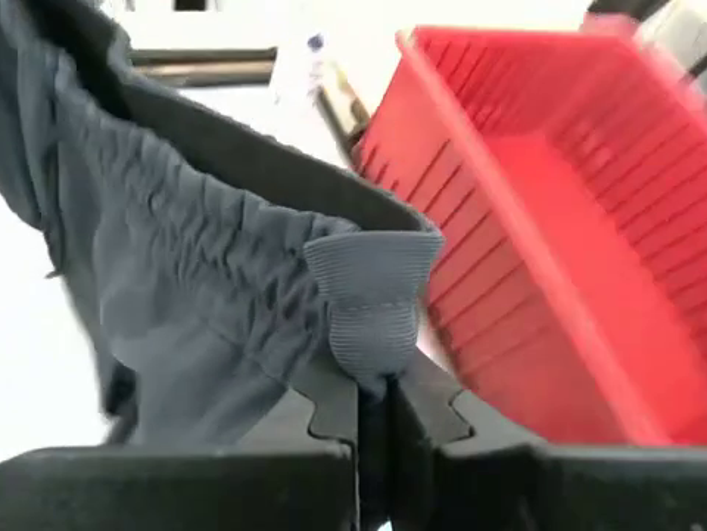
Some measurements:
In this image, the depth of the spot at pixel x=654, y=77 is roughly 70 cm.
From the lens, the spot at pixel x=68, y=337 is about 47 cm away.
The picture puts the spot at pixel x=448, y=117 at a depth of 49 cm.
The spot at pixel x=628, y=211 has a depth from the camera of 77 cm.
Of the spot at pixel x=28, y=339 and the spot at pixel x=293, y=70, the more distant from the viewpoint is the spot at pixel x=293, y=70.
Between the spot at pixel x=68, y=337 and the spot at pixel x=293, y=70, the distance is 44 cm.
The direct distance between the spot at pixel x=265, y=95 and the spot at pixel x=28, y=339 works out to 47 cm.
